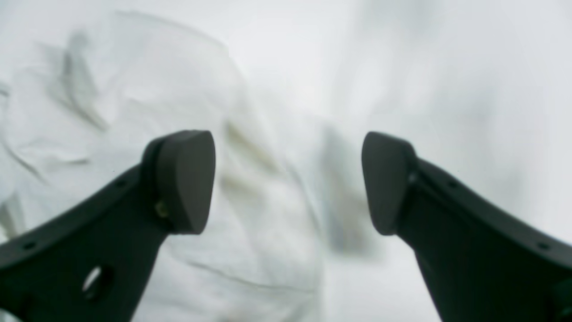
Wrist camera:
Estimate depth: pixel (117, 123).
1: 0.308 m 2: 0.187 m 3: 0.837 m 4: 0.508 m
2: 0.187 m
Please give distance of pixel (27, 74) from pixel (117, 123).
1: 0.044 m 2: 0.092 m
2: 0.092 m
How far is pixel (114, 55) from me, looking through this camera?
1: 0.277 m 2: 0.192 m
2: 0.192 m
